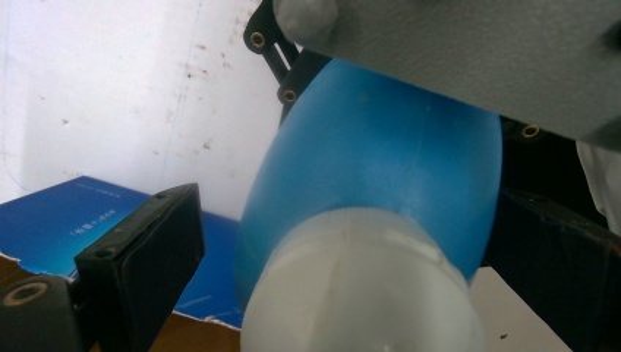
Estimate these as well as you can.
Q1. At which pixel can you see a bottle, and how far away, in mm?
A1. x=381, y=169, 86 mm

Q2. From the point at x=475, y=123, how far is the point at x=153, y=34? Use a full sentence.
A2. The segment joining the point at x=475, y=123 and the point at x=153, y=34 has a length of 335 mm.

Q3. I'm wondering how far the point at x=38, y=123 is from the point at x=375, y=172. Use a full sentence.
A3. distance from the point at x=375, y=172 to the point at x=38, y=123 is roughly 415 mm

